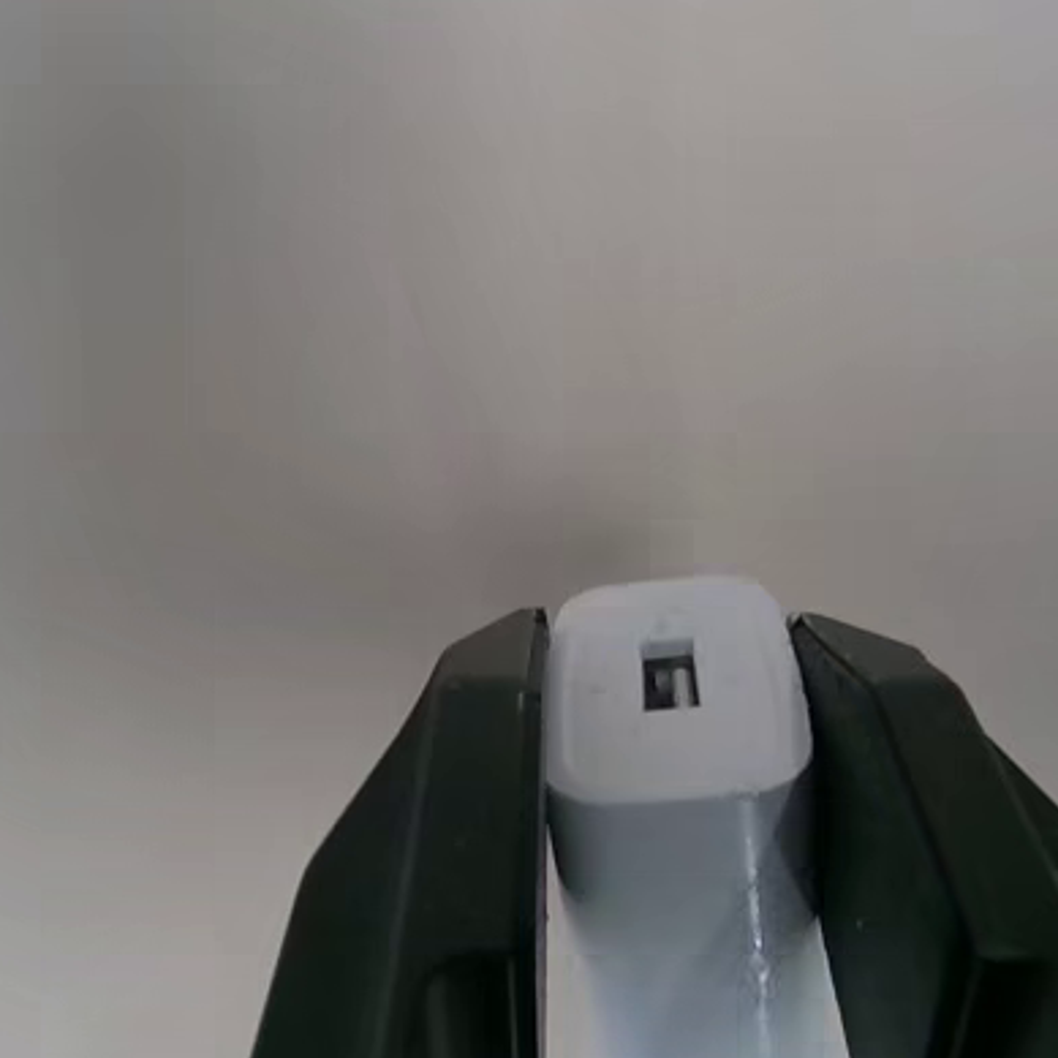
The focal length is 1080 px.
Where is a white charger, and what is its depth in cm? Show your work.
Location: (675, 697)
Edge pixels: (564, 892), (811, 876)
Span in the image = sqrt((811 - 564)^2 + (892 - 876)^2) = 248 px
Actual span: about 2.0 cm
Distance = focal length * actual span / span in the image = 1080 * 2.0 / 248 = 8.7 cm
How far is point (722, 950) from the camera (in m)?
0.087
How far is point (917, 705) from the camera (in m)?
0.076
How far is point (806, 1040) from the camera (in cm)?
9.2
